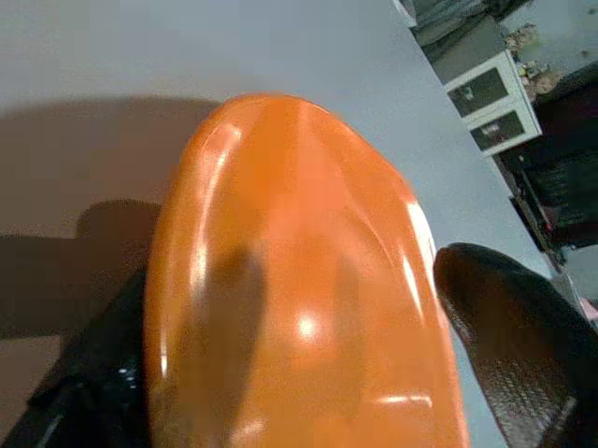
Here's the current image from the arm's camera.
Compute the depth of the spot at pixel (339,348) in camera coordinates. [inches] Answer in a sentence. The z-distance from the camera to the spot at pixel (339,348) is 5.5 inches.
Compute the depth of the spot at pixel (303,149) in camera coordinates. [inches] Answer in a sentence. The z-distance from the camera to the spot at pixel (303,149) is 6.1 inches.
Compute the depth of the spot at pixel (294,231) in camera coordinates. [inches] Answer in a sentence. The z-distance from the camera to the spot at pixel (294,231) is 5.2 inches.
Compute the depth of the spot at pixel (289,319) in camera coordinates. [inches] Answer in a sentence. The z-distance from the camera to the spot at pixel (289,319) is 4.7 inches.
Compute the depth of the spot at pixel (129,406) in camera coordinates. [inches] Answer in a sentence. The z-distance from the camera to the spot at pixel (129,406) is 2.3 inches.
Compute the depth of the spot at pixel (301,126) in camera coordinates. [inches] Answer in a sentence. The z-distance from the camera to the spot at pixel (301,126) is 6.2 inches.
